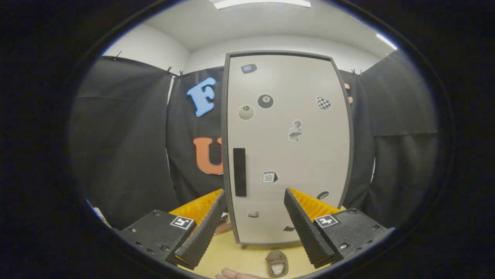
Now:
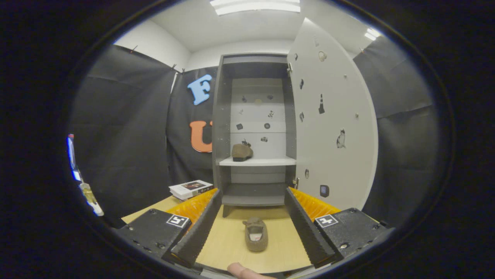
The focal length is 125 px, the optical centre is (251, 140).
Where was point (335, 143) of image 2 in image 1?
hidden
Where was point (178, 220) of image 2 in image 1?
on the gripper
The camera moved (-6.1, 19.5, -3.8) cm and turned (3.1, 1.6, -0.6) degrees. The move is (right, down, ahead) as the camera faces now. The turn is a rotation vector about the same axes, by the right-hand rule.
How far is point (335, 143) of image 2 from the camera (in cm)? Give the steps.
In image 1: hidden, so can't triangulate
Estimated depth ~ 24.2 cm
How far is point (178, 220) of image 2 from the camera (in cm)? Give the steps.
In image 1: it moves with the camera, so can't triangulate
Estimated depth ~ 5.9 cm
